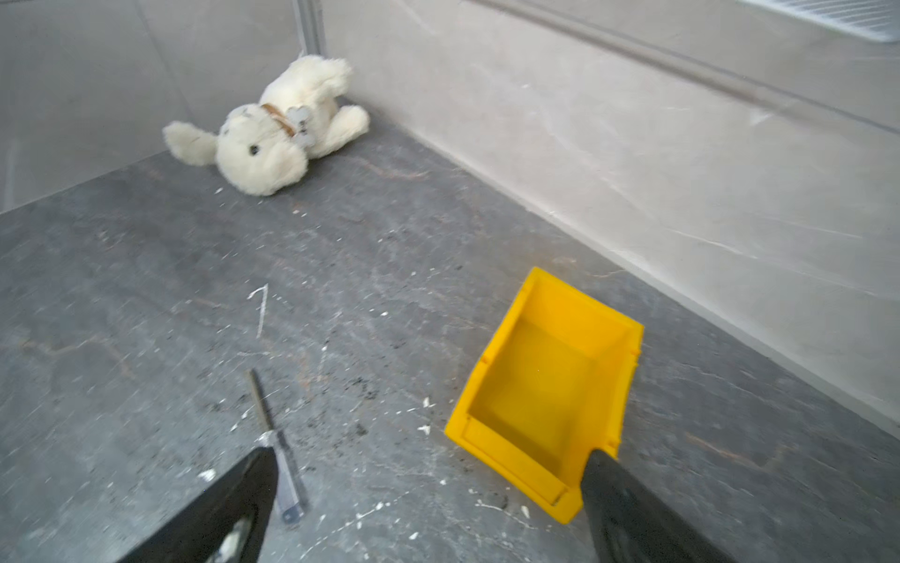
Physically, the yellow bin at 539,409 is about 18.3 centimeters in length.
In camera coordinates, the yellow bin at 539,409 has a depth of 33.6 centimeters.
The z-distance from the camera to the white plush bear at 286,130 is 44.2 centimeters.
